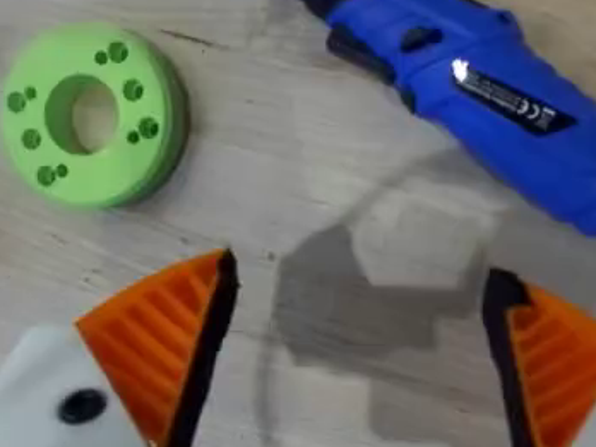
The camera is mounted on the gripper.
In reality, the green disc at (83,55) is 89 mm wide.
